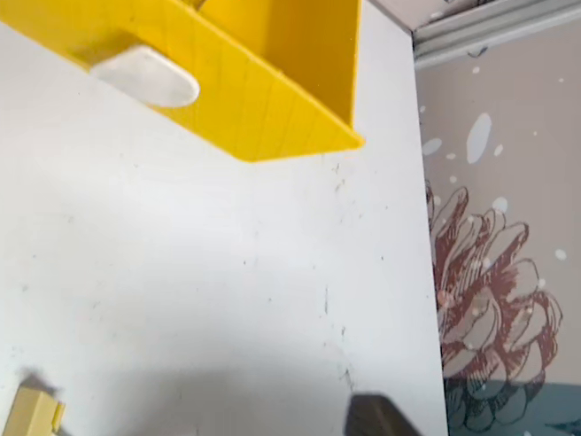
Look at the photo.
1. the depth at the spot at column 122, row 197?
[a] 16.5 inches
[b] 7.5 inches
a
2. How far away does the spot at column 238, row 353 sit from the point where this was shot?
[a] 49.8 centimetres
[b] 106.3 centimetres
a
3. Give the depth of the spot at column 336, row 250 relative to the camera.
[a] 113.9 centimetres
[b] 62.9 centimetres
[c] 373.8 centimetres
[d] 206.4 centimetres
b
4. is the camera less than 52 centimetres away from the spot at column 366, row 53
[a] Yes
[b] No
b
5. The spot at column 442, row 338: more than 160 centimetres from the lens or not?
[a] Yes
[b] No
b
